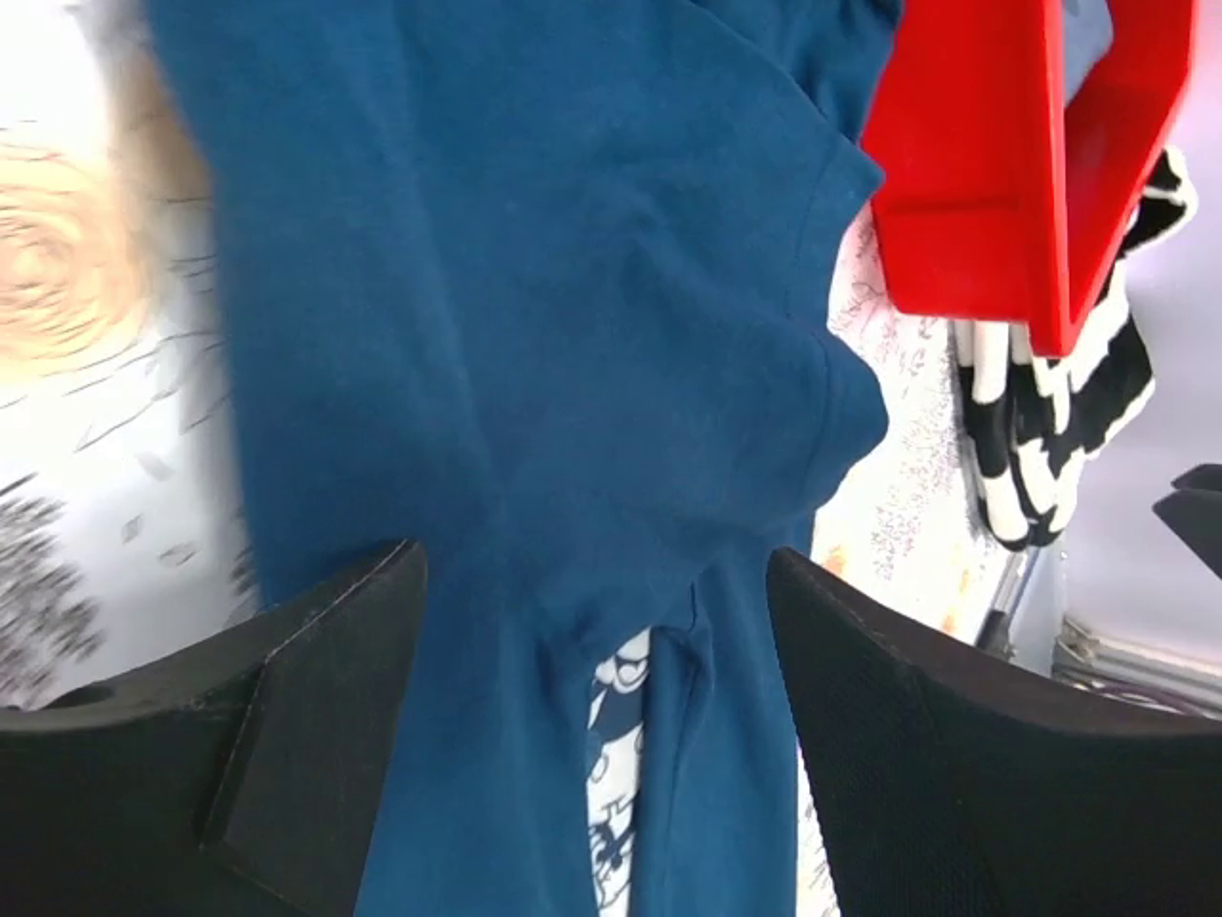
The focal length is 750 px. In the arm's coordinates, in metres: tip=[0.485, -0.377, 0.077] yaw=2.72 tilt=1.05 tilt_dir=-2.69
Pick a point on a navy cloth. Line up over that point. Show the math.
Navy cloth: pixel (527, 234)
Where the gripper would land: (474, 527)
Offset right in the image ≈ 0.022 m
Offset up in the image ≈ 0.069 m
Image right, in the arm's axes = (cos(yaw), sin(yaw)) = (cos(2.72), sin(2.72)) = (-0.912, 0.409)
Image up, in the arm's axes = (-sin(yaw), cos(yaw)) = (-0.409, -0.912)
Move = offset right × image right + offset up × image up = 0.022 × (-0.912, 0.409) + 0.069 × (-0.409, -0.912) = (-0.048, -0.054) m
Goal = tip + move = (0.485, -0.377) + (-0.048, -0.054) = (0.437, -0.431) m
Distance to move = √((-0.048)² + (-0.054)²) = 0.072 m
Already lined up (within 0.02 m)? 0.072 ≥ 0.02, so no
